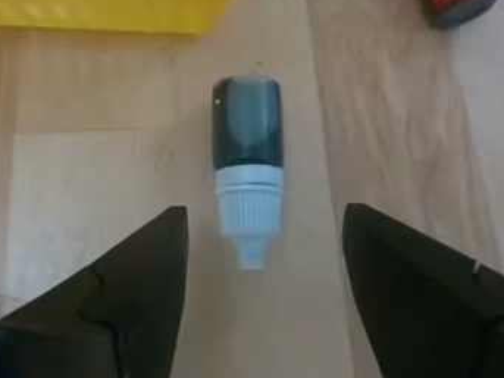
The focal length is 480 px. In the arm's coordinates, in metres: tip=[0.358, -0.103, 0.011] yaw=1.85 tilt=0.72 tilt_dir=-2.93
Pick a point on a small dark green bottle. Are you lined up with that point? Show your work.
Small dark green bottle: pixel (247, 161)
Where the gripper would land if lowered straight down: (266, 234)
Gap right in the image ~ -0.005 m
Gap up in the image ~ 0.017 m
Image right, in the arm's axes = (cos(yaw), sin(yaw)) = (cos(1.85), sin(1.85)) = (-0.276, 0.961)
Image up, in the arm's axes = (-sin(yaw), cos(yaw)) = (-0.961, -0.276)
Move = gap right * image right + gap up * image up = -0.005 * (-0.276, 0.961) + 0.017 * (-0.961, -0.276) = (-0.015, -0.009) m
New position = tip + move = (0.358, -0.103) + (-0.015, -0.009) = (0.343, -0.112) m
Length of the move = sqrt((-0.015)**2 + (-0.009)**2) = 0.017 m
Lined up (within 0.02 m)? 0.017 < 0.02, so yes
